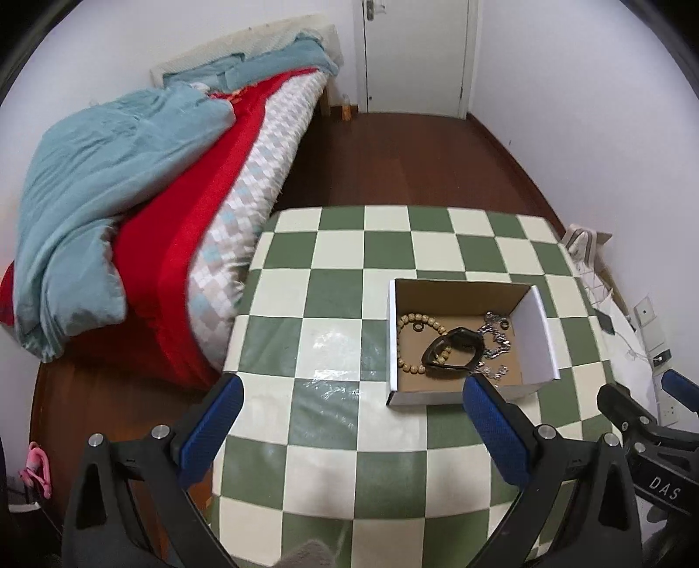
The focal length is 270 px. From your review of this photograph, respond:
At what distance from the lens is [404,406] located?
27.1cm

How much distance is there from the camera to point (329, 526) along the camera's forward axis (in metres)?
0.20

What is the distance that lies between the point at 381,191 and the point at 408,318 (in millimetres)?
1012

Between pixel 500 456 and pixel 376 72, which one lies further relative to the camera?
pixel 376 72

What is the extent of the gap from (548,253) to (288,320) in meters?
0.45

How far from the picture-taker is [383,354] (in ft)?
1.00

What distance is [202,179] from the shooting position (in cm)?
47.4

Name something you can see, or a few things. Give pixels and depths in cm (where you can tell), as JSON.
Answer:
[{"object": "wooden bead bracelet", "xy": [410, 319]}, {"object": "black wristband", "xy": [454, 351], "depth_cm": 30.0}, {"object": "white door", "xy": [415, 52]}, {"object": "open cardboard box", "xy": [535, 332], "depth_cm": 25.6}, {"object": "green-and-cream checkered table", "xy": [340, 437], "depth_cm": 25.6}, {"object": "silver chain", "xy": [496, 338]}]

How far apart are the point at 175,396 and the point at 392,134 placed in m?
1.86

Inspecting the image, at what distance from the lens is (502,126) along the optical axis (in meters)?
1.31

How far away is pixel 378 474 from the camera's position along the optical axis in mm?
232

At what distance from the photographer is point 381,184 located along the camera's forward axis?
1.22m

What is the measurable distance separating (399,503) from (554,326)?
314 mm

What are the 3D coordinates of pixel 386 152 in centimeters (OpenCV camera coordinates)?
(20.4, -85.0, 141.5)

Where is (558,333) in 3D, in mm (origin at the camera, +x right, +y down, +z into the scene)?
(298, 54, 301)

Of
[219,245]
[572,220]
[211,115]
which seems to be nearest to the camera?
[219,245]

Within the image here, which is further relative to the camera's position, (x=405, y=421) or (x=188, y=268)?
(x=188, y=268)

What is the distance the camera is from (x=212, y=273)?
14.68 inches
